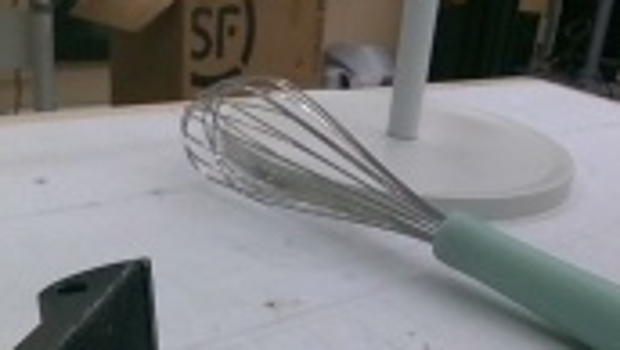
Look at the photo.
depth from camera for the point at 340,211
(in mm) It's 369 millimetres away.
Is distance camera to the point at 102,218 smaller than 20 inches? Yes
